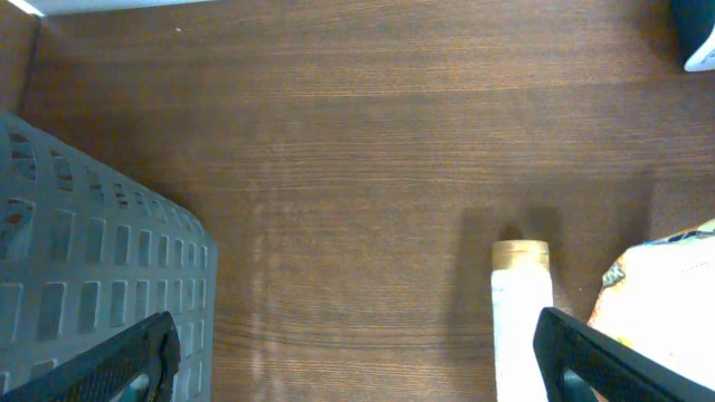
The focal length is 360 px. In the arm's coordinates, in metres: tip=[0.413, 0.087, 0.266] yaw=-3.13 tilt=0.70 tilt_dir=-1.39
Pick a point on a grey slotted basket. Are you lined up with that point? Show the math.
Grey slotted basket: pixel (107, 250)
Going straight down, the gripper lands at: (396, 299)
Offset right in the picture ≈ -0.166 m
Offset up in the picture ≈ 0.031 m
Picture right, in the arm's axes = (cos(yaw), sin(yaw)) = (cos(-3.13), sin(-3.13)) = (-1.000, -0.012)
Picture up, in the arm's axes = (-sin(yaw), cos(yaw)) = (0.012, -1.000)
Move = offset right · picture right + offset up · picture up = -0.166 · (-1.000, -0.012) + 0.031 · (0.012, -1.000) = (0.166, -0.029) m
Goal = tip + move = (0.413, 0.087) + (0.166, -0.029) = (0.579, 0.058) m
Distance to move = √(0.166² + (-0.029)²) = 0.169 m
Lined up (within 0.02 m)? 0.169 ≥ 0.02, so no
